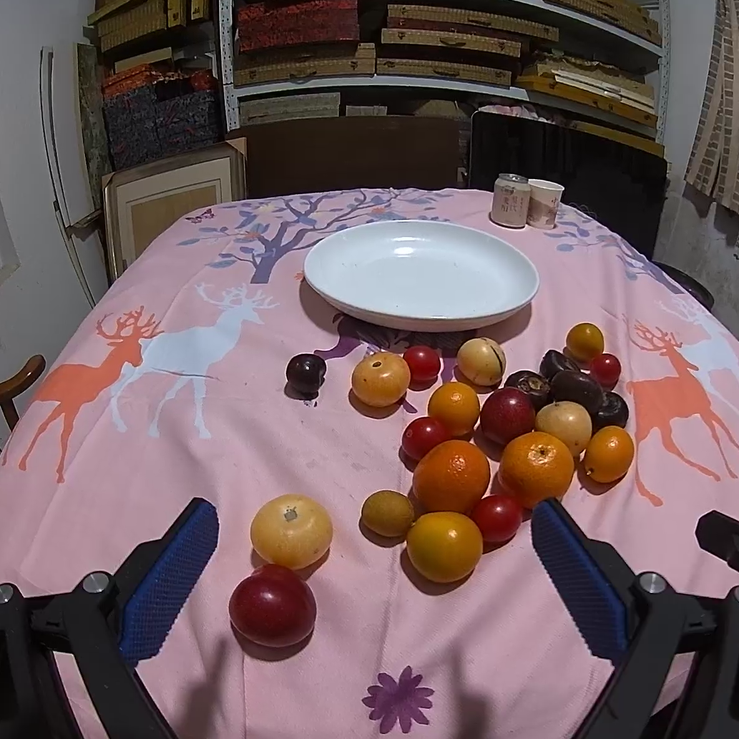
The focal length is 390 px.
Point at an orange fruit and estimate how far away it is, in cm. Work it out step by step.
Pixel: (453, 473)
Endpoints: (414, 474), (489, 478)
Size in the image = √((489 − 414)² + (478 − 474)²) = 75 px
True size ≈ 4.1 cm
Distance from the camera = focal length × true size / size in the image = 390 × 4.1 / 75 = 21.3 cm
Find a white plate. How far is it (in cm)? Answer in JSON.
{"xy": [411, 276], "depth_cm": 42.6}
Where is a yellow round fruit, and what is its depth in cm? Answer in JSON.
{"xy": [442, 540], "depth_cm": 17.4}
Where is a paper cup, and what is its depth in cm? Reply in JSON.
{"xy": [547, 194], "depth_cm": 55.6}
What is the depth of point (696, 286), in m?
1.18
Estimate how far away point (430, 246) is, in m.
0.48
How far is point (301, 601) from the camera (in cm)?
15.3
